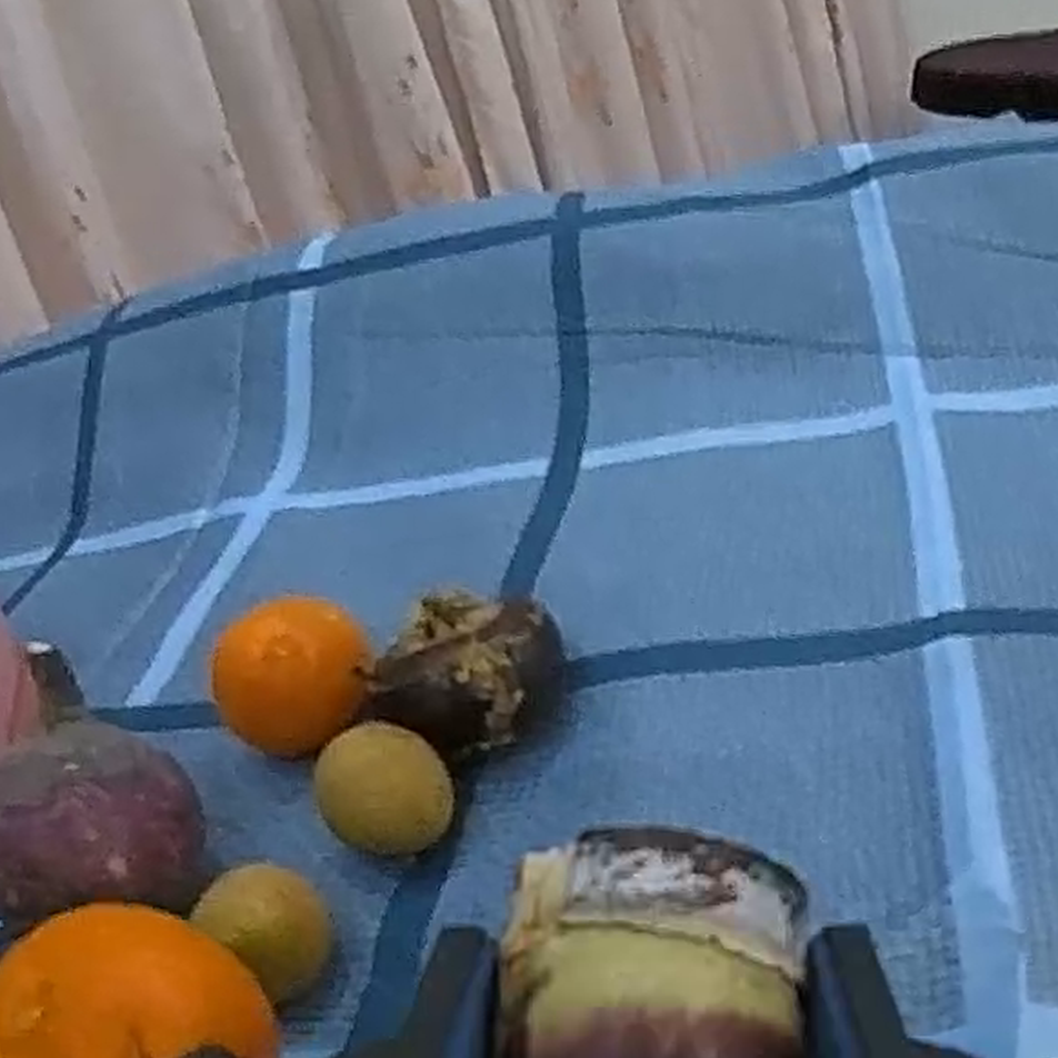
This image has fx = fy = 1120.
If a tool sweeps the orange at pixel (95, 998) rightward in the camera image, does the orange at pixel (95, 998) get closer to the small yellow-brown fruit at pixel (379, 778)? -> Yes
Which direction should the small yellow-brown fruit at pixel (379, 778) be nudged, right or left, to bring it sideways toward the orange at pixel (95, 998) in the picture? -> Left
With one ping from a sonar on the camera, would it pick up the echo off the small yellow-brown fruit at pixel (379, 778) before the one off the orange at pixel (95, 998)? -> No
